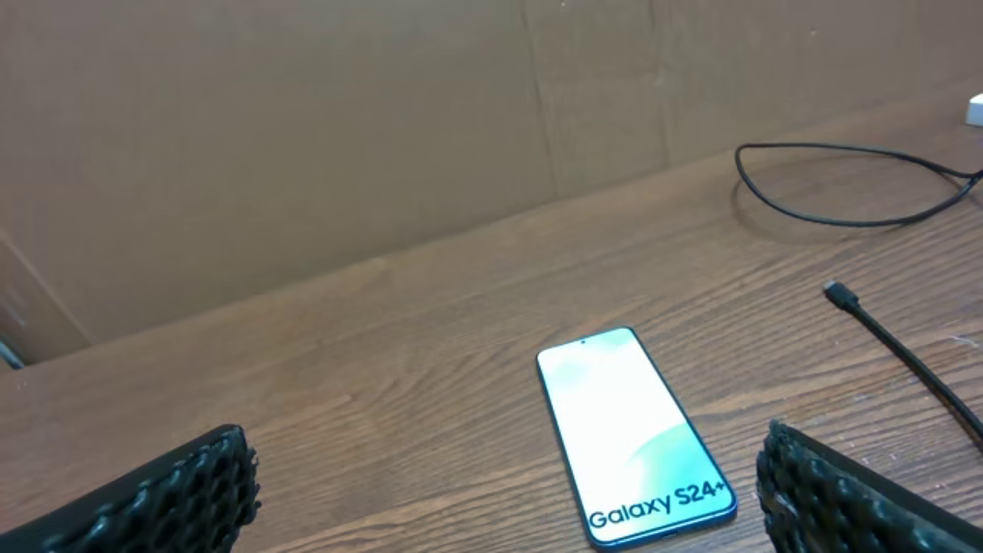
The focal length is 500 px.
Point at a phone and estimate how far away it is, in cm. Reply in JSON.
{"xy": [653, 490], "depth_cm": 25.5}
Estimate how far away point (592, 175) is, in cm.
63.1
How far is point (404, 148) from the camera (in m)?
0.585
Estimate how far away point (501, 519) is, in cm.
27.3
